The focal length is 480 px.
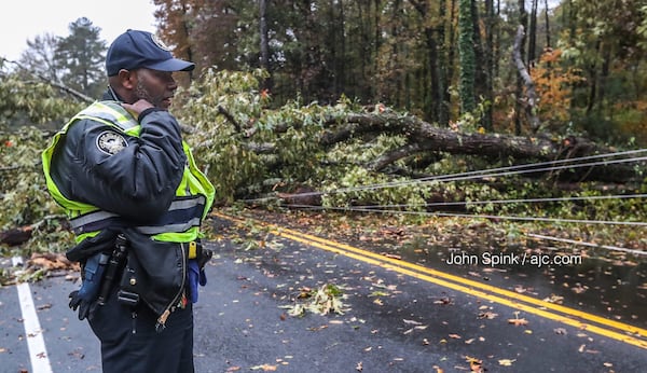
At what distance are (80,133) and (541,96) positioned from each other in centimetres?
2159

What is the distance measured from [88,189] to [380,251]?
15.4ft

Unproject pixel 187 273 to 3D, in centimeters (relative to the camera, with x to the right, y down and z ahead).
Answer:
(-54, 34, 189)

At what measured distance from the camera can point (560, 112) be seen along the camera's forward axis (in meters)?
18.9

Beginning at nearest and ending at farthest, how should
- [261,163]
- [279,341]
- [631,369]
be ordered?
[631,369] → [279,341] → [261,163]

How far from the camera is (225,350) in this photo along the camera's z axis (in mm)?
3486

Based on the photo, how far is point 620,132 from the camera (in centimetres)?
1614

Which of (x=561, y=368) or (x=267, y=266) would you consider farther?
(x=267, y=266)

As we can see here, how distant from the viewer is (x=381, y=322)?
12.7 ft

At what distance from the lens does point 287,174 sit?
951cm

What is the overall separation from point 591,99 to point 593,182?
13102 millimetres

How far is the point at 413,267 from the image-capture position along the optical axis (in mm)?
5293

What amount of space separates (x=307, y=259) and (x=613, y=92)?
18.3 metres

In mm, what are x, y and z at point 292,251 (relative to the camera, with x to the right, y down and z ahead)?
(-400, 850, 6258)

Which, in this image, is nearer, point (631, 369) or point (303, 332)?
point (631, 369)

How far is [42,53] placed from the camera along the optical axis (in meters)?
40.8

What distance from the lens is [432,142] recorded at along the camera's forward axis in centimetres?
904

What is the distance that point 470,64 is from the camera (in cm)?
1549

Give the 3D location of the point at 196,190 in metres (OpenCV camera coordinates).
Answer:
(-0.51, 0.02, 1.95)

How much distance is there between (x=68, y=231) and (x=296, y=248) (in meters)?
3.63

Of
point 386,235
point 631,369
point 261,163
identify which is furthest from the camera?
point 261,163

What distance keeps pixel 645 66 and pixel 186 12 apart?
22.1 m
